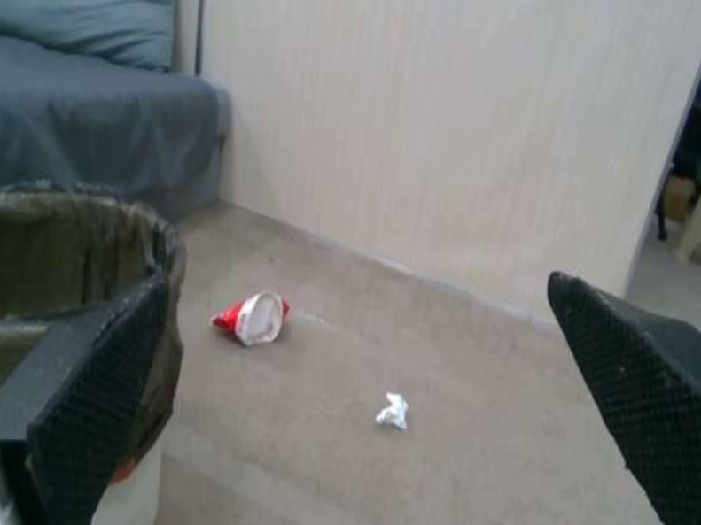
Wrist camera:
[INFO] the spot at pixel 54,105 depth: 0.749 m.
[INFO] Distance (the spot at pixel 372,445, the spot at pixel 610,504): 0.382 m.
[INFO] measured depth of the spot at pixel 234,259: 1.121 m.
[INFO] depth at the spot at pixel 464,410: 0.829 m.
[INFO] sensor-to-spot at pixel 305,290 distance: 1.073 m.
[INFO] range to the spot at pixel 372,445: 0.695 m.
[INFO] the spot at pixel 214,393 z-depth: 0.702 m.
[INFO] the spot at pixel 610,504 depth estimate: 0.704 m.
